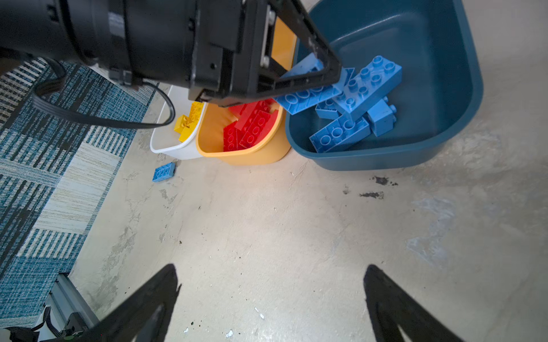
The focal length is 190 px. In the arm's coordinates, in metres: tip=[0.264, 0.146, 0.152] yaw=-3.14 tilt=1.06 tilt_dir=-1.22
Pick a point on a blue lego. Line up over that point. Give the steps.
Blue lego: at (164, 171)
Going straight down, the gripper lands at: (341, 282)
Offset right in the image ≈ -0.360 m
Offset up in the image ≈ 0.206 m
Image right, in the arm's axes = (cos(yaw), sin(yaw)) = (cos(-3.14), sin(-3.14)) = (-1.000, -0.002)
Image up, in the arm's axes = (-sin(yaw), cos(yaw)) = (0.002, -1.000)
Move = offset right × image right + offset up × image up = -0.360 × (-1.000, -0.002) + 0.206 × (0.002, -1.000) = (0.360, -0.205) m
Goal = tip + move = (0.264, 0.146) + (0.360, -0.205) = (0.624, -0.059) m
Length of the move = √(0.360² + (-0.205)²) = 0.414 m
Lined up before moving (within 0.02 m)? 0.414 ≥ 0.02, so no
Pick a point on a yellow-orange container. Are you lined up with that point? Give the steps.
Yellow-orange container: at (271, 148)
Going straight down, the gripper lands at: (341, 282)
Offset right in the image ≈ -0.055 m
Offset up in the image ≈ 0.143 m
Image right, in the arm's axes = (cos(yaw), sin(yaw)) = (cos(-3.14), sin(-3.14)) = (-1.000, -0.002)
Image up, in the arm's axes = (-sin(yaw), cos(yaw)) = (0.002, -1.000)
Move = offset right × image right + offset up × image up = -0.055 × (-1.000, -0.002) + 0.143 × (0.002, -1.000) = (0.055, -0.143) m
Goal = tip + move = (0.264, 0.146) + (0.055, -0.143) = (0.319, 0.003) m
Length of the move = √(0.055² + (-0.143)²) = 0.153 m
Lined up (within 0.02 m)? 0.153 ≥ 0.02, so no
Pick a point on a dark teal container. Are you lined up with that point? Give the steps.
Dark teal container: at (417, 32)
Going straight down, the gripper lands at: (341, 282)
Offset right in the image ≈ 0.144 m
Offset up in the image ≈ 0.267 m
Image right, in the arm's axes = (cos(yaw), sin(yaw)) = (cos(-3.14), sin(-3.14)) = (-1.000, -0.002)
Image up, in the arm's axes = (-sin(yaw), cos(yaw)) = (0.002, -1.000)
Move = offset right × image right + offset up × image up = 0.144 × (-1.000, -0.002) + 0.267 × (0.002, -1.000) = (-0.143, -0.267) m
Goal = tip + move = (0.264, 0.146) + (-0.143, -0.267) = (0.121, -0.121) m
Length of the move = √((-0.143)² + (-0.267)²) = 0.303 m
Lined up (within 0.02 m)? 0.303 ≥ 0.02, so no
